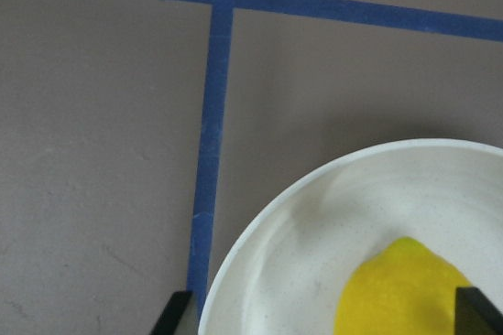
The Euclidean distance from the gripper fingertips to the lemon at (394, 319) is 0.034 m.
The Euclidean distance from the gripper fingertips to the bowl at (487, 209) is 0.093 m.
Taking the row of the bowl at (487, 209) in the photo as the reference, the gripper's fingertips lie below it.
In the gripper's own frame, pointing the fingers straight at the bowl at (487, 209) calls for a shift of 0.080 m to the right and 0.023 m up.
